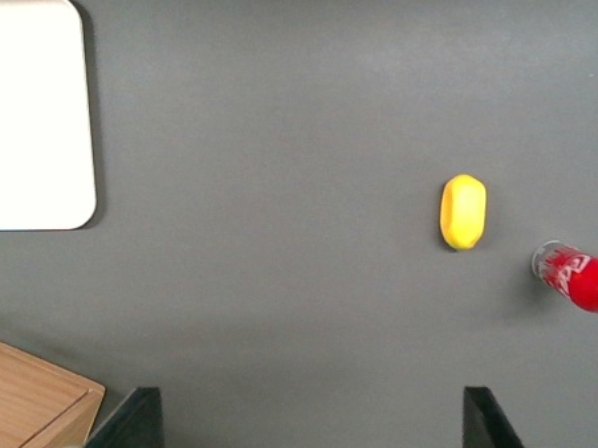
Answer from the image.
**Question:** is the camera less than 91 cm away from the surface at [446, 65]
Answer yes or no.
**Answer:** Yes

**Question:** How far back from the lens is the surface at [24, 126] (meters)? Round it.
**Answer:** Estimated at 0.62 m.

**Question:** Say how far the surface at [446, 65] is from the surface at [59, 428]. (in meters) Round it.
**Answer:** About 0.57 m.

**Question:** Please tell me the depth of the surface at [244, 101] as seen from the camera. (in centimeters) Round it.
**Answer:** Somewhere near 59 cm.

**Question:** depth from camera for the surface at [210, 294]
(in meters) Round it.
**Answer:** Somewhere near 0.63 m.

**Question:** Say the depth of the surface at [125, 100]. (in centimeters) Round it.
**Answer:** Depth: 61 cm.

